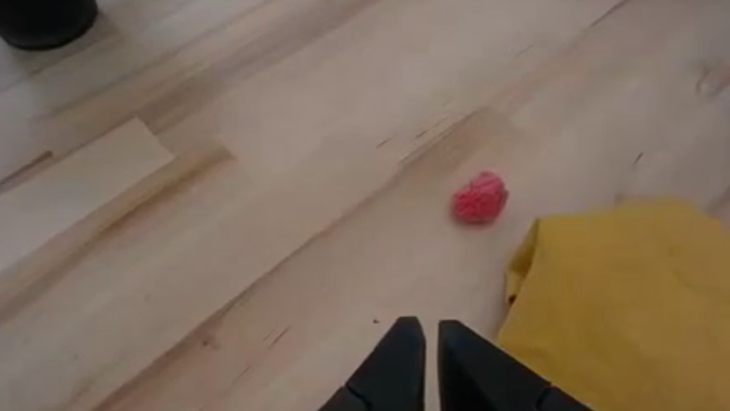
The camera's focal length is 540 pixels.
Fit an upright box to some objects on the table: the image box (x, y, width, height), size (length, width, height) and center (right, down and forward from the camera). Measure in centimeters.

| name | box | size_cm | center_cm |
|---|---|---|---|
| pink toy piece | [452, 171, 56, 53] | [2.6, 2.1, 1.9] | [6.2, -0.1, 28.8] |

